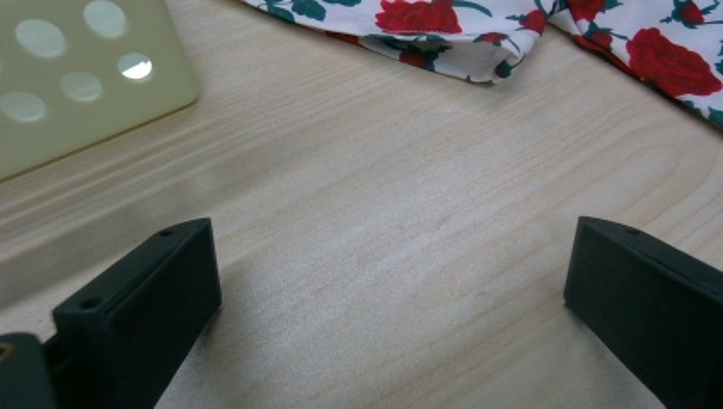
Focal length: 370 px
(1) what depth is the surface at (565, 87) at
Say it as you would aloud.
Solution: Fourteen centimetres.
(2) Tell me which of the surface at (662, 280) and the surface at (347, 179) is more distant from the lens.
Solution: The surface at (347, 179).
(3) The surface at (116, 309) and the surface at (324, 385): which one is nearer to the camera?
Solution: The surface at (116, 309).
